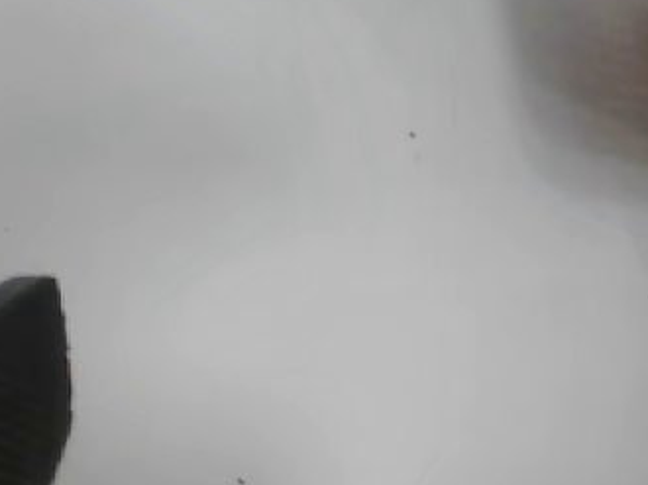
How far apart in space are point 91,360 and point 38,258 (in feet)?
0.170

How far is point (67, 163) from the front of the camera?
17.19 inches

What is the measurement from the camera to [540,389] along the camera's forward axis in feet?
1.240

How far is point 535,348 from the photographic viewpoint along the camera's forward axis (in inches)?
15.23

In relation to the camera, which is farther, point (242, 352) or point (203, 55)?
point (203, 55)

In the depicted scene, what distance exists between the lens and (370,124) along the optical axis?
1.474 ft

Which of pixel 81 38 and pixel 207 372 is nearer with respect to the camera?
pixel 207 372

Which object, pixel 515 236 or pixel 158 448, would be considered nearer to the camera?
pixel 158 448

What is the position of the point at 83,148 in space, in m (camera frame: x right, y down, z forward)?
(-0.102, -0.041, 0.442)

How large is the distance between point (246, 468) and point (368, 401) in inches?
1.90

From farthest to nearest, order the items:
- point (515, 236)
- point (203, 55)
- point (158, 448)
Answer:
1. point (203, 55)
2. point (515, 236)
3. point (158, 448)

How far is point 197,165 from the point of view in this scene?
43.6 cm

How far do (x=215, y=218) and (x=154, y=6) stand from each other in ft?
0.431

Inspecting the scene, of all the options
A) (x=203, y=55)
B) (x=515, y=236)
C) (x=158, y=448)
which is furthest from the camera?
(x=203, y=55)

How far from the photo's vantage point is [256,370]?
38.3cm

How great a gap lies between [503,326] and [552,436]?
0.150 ft

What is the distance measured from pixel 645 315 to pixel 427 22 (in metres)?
0.181

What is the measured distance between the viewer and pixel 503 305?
1.303 ft

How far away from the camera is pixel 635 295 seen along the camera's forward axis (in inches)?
15.74

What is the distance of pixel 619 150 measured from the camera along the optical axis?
0.441m

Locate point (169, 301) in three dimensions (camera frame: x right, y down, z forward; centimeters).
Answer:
(-5.8, 2.2, 39.9)

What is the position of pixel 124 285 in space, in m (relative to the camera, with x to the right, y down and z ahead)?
(-0.076, 0.016, 0.403)

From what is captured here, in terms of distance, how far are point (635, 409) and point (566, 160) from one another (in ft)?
0.381
